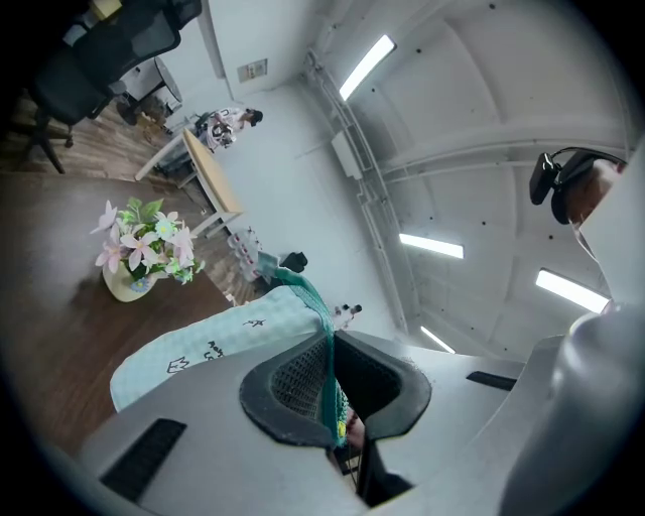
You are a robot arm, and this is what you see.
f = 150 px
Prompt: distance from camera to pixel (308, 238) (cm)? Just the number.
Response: 334.0

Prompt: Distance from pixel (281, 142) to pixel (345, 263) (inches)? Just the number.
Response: 121.6

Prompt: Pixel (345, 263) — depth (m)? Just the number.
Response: 3.788

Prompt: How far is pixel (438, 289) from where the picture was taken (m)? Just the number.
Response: 3.588

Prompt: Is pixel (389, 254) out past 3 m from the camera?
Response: Yes.

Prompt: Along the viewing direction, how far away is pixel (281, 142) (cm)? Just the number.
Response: 262.8

